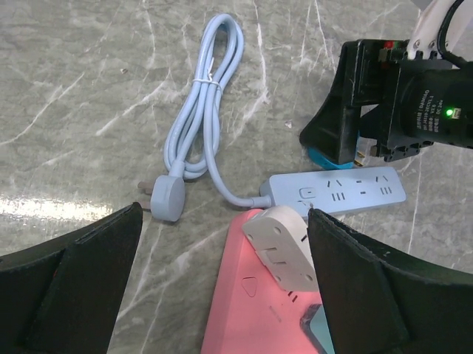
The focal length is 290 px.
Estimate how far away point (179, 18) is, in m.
0.301
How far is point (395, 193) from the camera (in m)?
0.324
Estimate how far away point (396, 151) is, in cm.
25.6
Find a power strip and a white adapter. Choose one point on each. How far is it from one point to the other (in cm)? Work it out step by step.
Power strip: at (342, 191), depth ~ 29.6 cm
White adapter: at (276, 231), depth ~ 20.0 cm
Offset in the image plane ~ 8.5 cm
Depth offset = 29.6 - 20.0 = 9.6 cm
Distance = sqrt(offset in the image plane**2 + depth offset**2) = sqrt(8.5**2 + 9.6**2) = 12.8 cm
